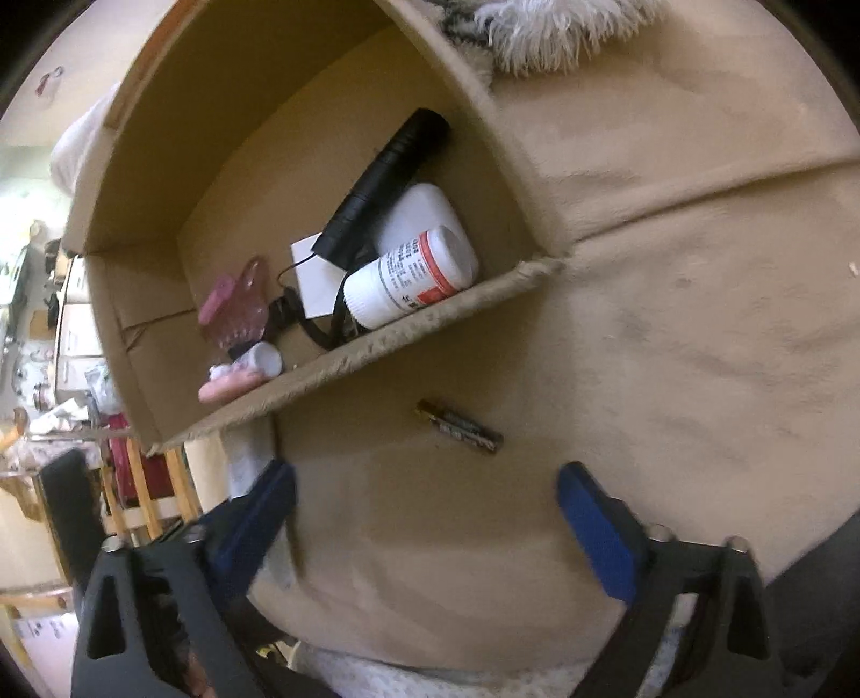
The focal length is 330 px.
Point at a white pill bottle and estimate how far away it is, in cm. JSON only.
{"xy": [414, 276], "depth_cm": 11.5}
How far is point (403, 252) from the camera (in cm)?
11.6
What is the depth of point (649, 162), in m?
0.100
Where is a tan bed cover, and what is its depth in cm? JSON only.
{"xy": [699, 296], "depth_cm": 9.5}
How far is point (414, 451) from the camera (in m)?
0.159
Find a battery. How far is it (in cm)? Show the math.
Position in the image: (460, 428)
Endpoints: (416, 405), (502, 446)
Size in the image = sqrt((502 - 416)**2 + (446 - 405)**2) = 95 px
Real size ~ 4.3 cm
Distance = focal length * real size / size in the image = 330 * 4.3 / 95 = 14.9 cm
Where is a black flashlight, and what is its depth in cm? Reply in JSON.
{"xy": [387, 177], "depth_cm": 12.4}
